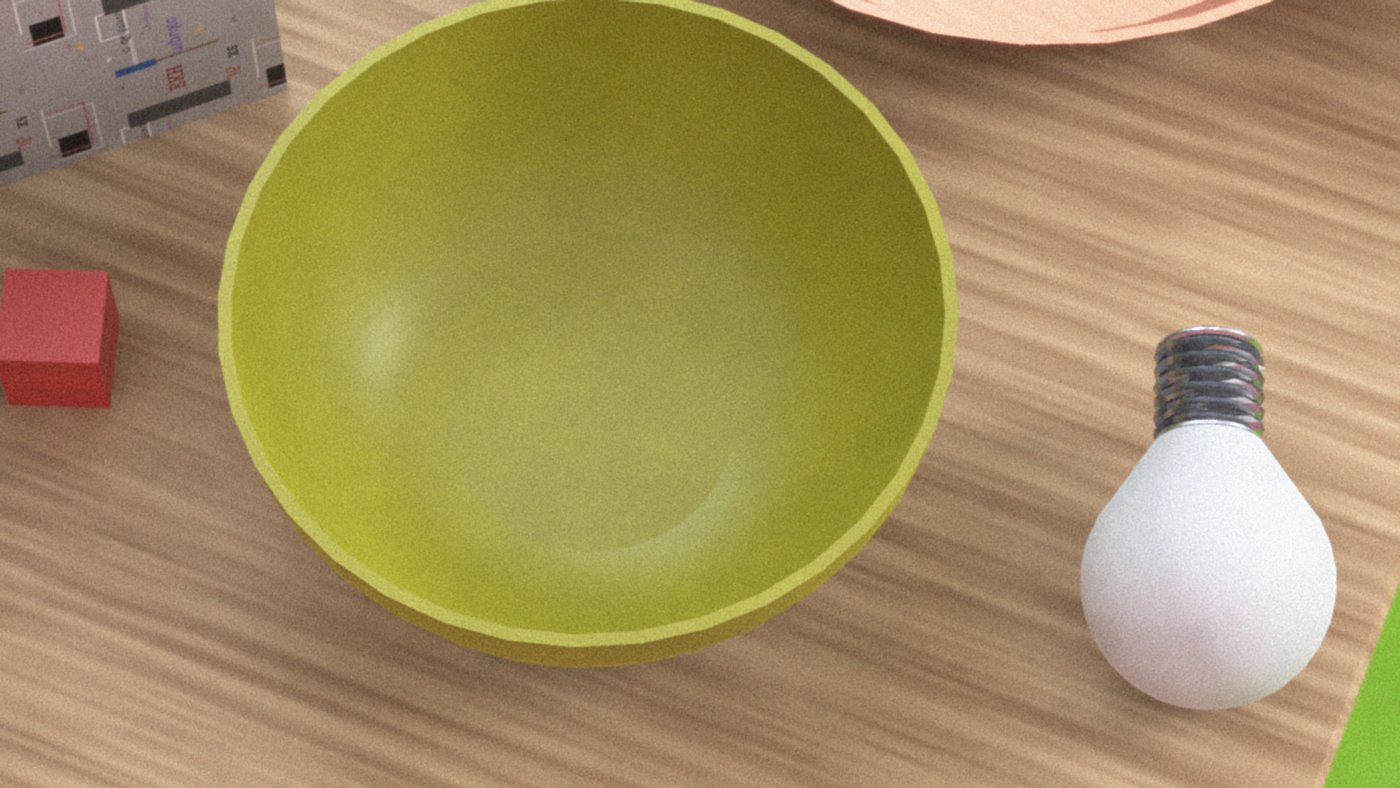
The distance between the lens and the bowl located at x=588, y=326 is 106.3 cm.
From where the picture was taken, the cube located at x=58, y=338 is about 103.8 cm away.
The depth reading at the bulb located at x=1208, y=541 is 98.0 cm.
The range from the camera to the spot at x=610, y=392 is 105.5 cm.
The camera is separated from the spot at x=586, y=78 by 105.2 cm.
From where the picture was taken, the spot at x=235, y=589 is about 103.7 cm away.
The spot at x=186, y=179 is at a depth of 108.5 cm.
